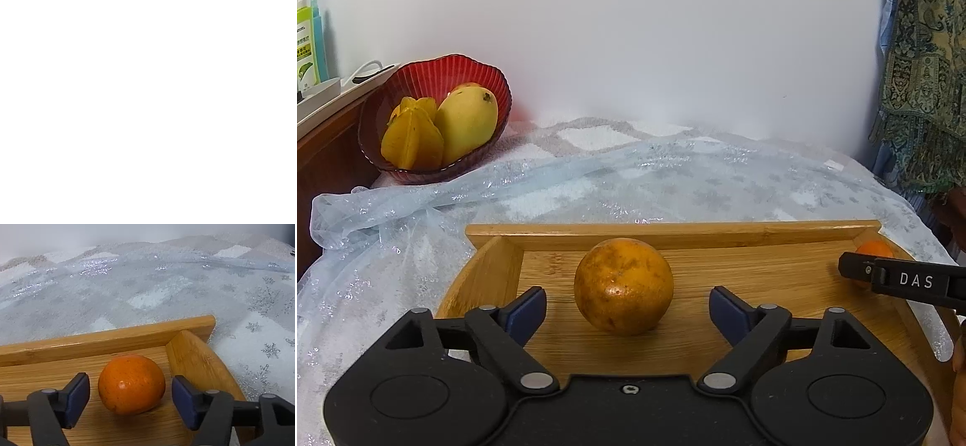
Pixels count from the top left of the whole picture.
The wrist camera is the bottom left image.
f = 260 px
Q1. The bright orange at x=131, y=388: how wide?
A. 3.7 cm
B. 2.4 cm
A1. A

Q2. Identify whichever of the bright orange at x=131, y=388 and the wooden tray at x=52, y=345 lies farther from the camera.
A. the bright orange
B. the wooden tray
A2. B

